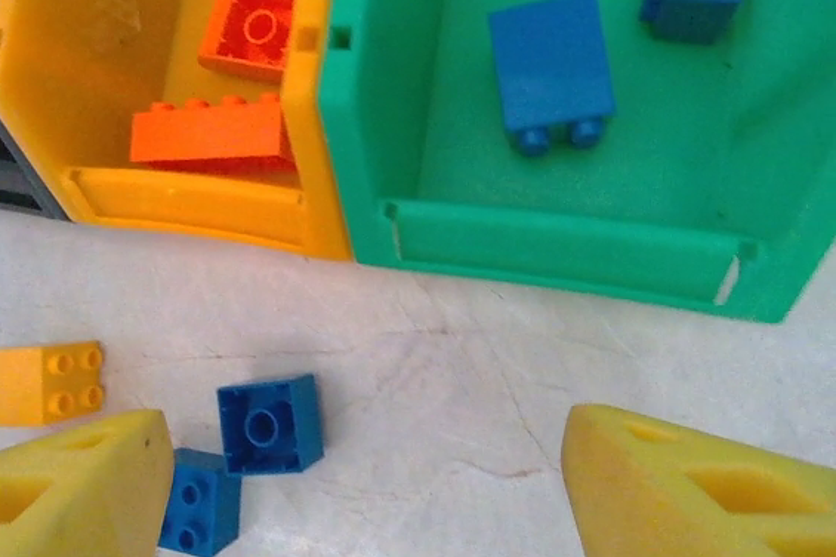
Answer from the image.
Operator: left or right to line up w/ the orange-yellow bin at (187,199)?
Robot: My answer: left.
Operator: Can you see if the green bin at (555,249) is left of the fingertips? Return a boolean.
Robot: False
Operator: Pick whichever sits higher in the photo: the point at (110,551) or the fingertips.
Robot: In the photo, the fingertips appear higher than the point at (110,551).
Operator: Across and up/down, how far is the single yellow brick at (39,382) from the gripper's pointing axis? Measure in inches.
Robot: Shift 5.1in left and 3.6in down.
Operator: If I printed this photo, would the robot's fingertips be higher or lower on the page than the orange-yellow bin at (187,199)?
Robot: In the photo, the robot's fingertips appear lower than the orange-yellow bin at (187,199).
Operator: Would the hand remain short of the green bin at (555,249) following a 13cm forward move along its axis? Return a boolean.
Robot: False
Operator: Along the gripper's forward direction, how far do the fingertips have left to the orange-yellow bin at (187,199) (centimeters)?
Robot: About 11.7cm, forward only.
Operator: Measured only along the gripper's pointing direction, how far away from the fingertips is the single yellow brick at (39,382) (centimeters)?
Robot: 11.1cm more.
